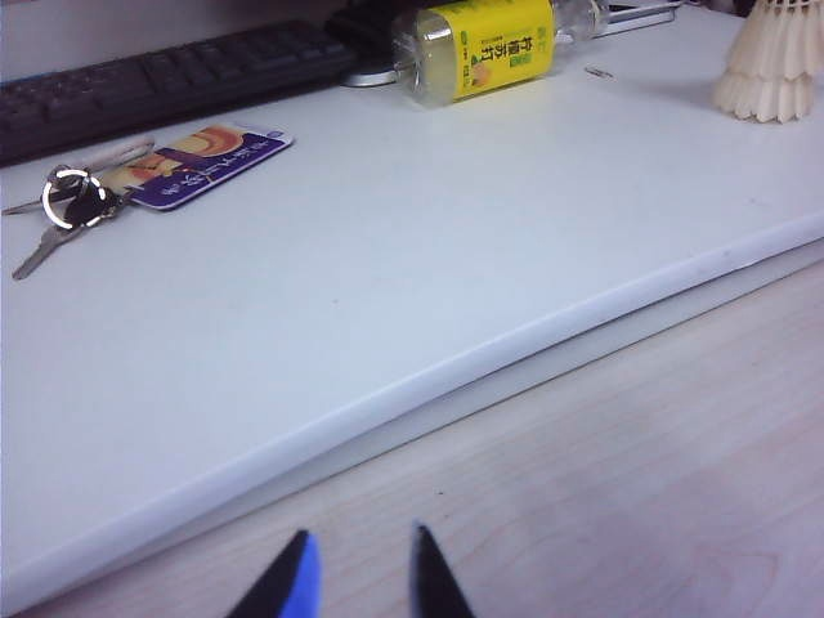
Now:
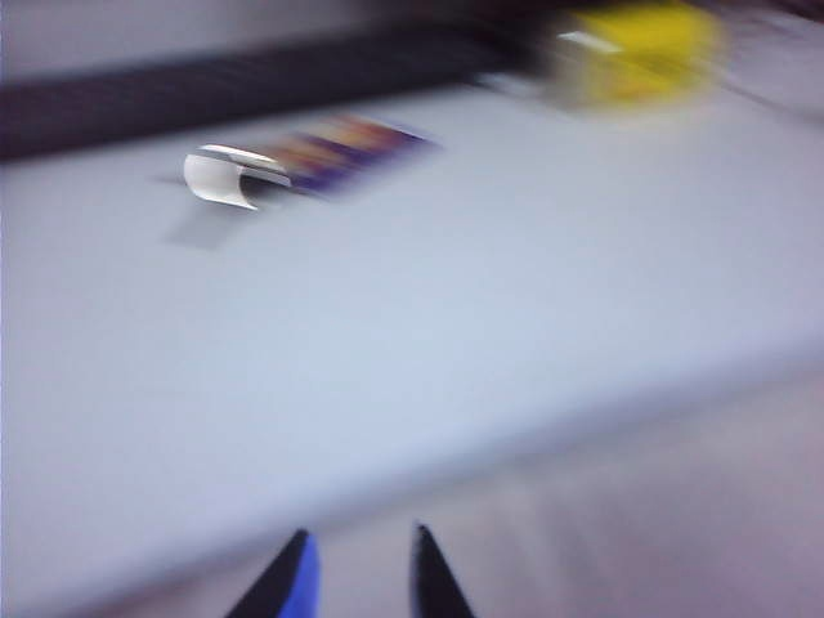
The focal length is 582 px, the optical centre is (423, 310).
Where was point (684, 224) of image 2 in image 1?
[524, 202]
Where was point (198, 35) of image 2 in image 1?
[30, 51]
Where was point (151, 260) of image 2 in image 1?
out of view
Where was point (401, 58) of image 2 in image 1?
[247, 59]
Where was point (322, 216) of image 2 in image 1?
[159, 229]
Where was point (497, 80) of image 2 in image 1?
[351, 76]
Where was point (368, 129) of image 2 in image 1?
[215, 134]
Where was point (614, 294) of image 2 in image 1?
[454, 277]
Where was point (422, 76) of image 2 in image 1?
[271, 76]
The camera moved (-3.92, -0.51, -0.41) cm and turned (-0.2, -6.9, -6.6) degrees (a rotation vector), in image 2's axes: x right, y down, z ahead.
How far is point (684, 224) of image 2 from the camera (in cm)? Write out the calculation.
Same point in image 1: (524, 202)
Lens distortion: small
Without the rotation = (524, 202) rotated by (0.2, 6.9, 6.6) degrees = (610, 213)
Parallax in x = 610 - 684 = -74 px
Pixels from centre = 610 - 423 = 187 px
Depth = (focal length * move right - pixels from centre * move ahead) / parallax = (582 * (-3.92) - 187 * (-0.41)) / (-74) = (-2281.44 - (-76.67)) / (-74) = -2204.77 / (-74) = 29.8 cm
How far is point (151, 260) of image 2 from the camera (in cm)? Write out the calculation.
Same point in image 1: out of view, so can't triangulate
Depth: about 30.3 cm
